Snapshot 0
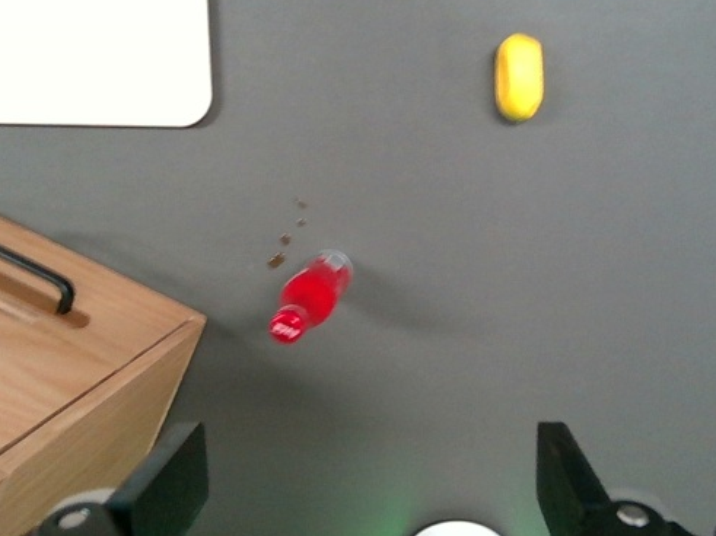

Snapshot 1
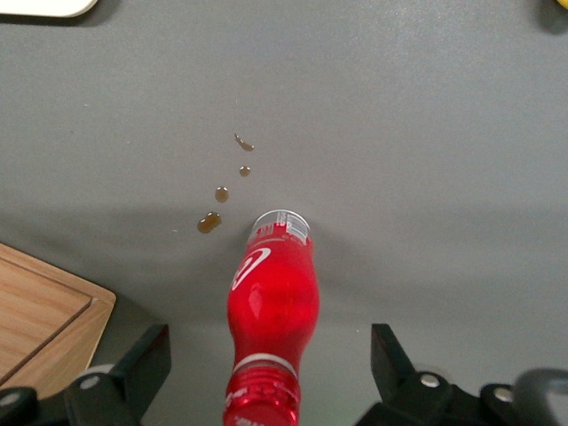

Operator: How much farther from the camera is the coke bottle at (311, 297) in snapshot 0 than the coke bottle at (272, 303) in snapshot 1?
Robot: 0.354 m
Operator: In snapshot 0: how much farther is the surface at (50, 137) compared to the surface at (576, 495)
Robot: approx. 0.549 m
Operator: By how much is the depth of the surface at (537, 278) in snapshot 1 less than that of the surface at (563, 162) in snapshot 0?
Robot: 0.278 m
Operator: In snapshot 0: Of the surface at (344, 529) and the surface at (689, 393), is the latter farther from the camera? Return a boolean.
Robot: false
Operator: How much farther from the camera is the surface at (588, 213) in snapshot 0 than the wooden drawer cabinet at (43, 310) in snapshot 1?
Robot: 0.346 m
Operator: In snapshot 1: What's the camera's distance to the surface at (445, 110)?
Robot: approx. 0.267 m
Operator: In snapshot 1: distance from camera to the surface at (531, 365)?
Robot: approx. 0.337 m
